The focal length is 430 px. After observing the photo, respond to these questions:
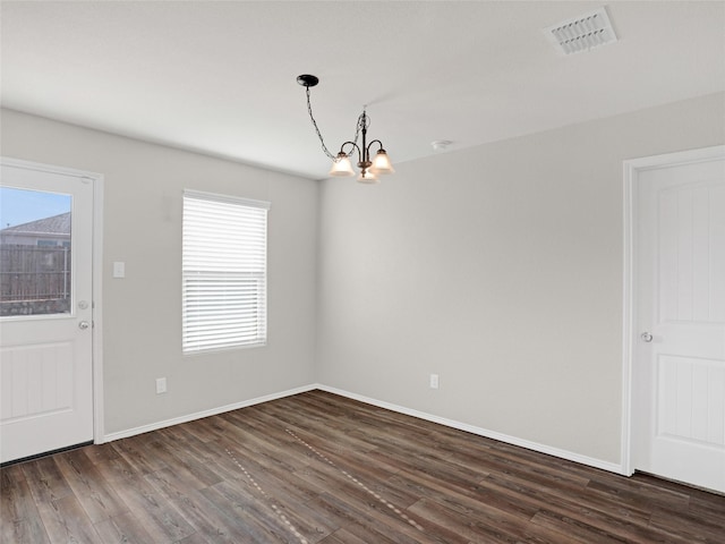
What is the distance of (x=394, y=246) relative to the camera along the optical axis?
174 inches

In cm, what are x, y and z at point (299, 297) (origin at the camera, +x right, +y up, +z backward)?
(-74, -30, -506)

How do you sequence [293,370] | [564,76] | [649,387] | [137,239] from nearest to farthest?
[564,76]
[649,387]
[137,239]
[293,370]

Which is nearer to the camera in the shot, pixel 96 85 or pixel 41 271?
pixel 96 85

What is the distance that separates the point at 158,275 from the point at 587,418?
3.72m

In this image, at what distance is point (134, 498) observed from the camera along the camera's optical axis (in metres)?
2.62

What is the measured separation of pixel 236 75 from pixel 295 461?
8.69ft

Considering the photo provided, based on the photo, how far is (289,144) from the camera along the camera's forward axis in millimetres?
3785

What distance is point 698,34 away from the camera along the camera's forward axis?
2043mm

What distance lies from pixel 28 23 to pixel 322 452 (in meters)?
3.15

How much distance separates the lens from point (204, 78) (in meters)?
2.54

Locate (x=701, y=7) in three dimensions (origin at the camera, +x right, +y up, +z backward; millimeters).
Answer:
(1459, 1137, -1840)

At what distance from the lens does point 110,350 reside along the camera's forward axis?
140 inches

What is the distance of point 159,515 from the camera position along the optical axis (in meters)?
2.44

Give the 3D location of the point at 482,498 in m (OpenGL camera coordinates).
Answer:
(0.74, -1.40, -2.65)

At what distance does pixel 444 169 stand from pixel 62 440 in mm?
3875

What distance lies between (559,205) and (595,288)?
2.24 ft

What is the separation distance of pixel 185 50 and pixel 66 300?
7.37ft

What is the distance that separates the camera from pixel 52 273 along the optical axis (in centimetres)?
325

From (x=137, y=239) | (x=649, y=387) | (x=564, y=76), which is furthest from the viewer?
(x=137, y=239)

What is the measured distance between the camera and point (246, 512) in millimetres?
2477

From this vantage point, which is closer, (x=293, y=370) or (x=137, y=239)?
(x=137, y=239)
